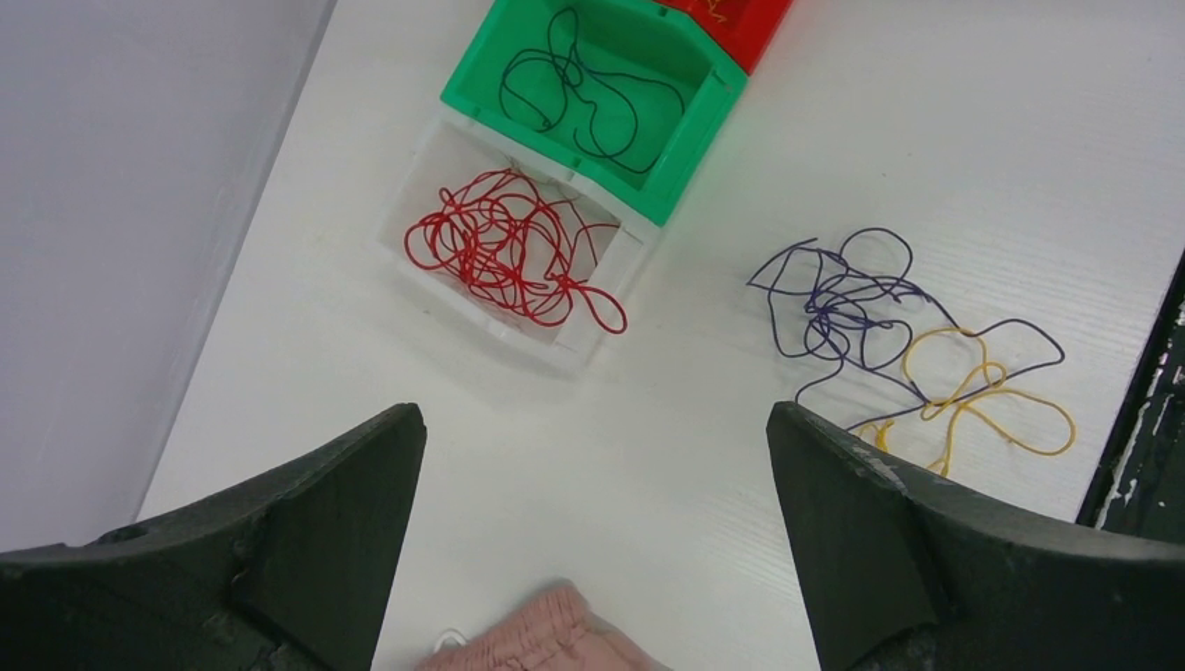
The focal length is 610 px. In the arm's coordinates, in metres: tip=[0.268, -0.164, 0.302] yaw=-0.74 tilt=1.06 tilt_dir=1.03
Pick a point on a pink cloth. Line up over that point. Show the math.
Pink cloth: at (549, 639)
Going straight down, the gripper lands at: (741, 418)
Error right in the picture ≈ -0.131 m
Error up in the picture ≈ -0.150 m
Picture right, in the arm's axes = (cos(yaw), sin(yaw)) = (cos(-0.74), sin(-0.74)) = (0.738, -0.674)
Picture up, in the arm's axes = (-sin(yaw), cos(yaw)) = (0.674, 0.738)
Move = error right * picture right + error up * picture up = -0.131 * (0.738, -0.674) + (-0.150) * (0.674, 0.738) = (-0.198, -0.022) m
New position = tip + move = (0.268, -0.164) + (-0.198, -0.022) = (0.070, -0.186) m
Length of the move = sqrt((-0.198)^2 + (-0.022)^2) = 0.199 m
Lined up before moving (within 0.02 m)? 0.199 >= 0.02, so no
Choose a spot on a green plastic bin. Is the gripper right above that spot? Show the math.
Green plastic bin: at (647, 59)
Going straight down, the gripper lands at: (741, 418)
Error right in the picture ≈ -0.054 m
Error up in the picture ≈ 0.266 m
Picture right, in the arm's axes = (cos(yaw), sin(yaw)) = (cos(-0.74), sin(-0.74)) = (0.738, -0.674)
Picture up, in the arm's axes = (-sin(yaw), cos(yaw)) = (0.674, 0.738)
Move = error right * picture right + error up * picture up = -0.054 * (0.738, -0.674) + 0.266 * (0.674, 0.738) = (0.139, 0.233) m
New position = tip + move = (0.268, -0.164) + (0.139, 0.233) = (0.407, 0.069) m
Length of the move = sqrt(0.139^2 + 0.233^2) = 0.271 m
Lined up (within 0.02 m)? 0.271 >= 0.02, so no
